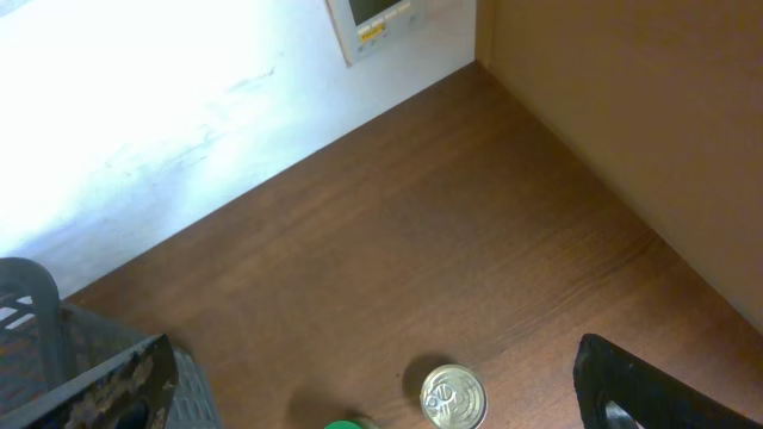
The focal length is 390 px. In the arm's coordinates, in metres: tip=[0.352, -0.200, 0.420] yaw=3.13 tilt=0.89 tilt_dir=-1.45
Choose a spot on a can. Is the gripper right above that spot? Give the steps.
Can: at (454, 397)
Where the gripper would land: (434, 392)
Gap right in the picture ≈ 0.022 m
Gap up in the picture ≈ -0.006 m
Picture right, in the arm's axes = (cos(yaw), sin(yaw)) = (cos(3.13), sin(3.13)) = (-1.000, 0.012)
Picture up, in the arm's axes = (-sin(yaw), cos(yaw)) = (-0.012, -1.000)
Move = gap right × picture right + gap up × picture up = 0.022 × (-1.000, 0.012) + (-0.006) × (-0.012, -1.000) = (-0.022, 0.006) m
Target = tip + move = (0.352, -0.200) + (-0.022, 0.006) = (0.330, -0.194) m
Length of the move = √((-0.022)² + 0.006²) = 0.023 m
Lined up (within 0.02 m)? 0.023 ≥ 0.02, so no
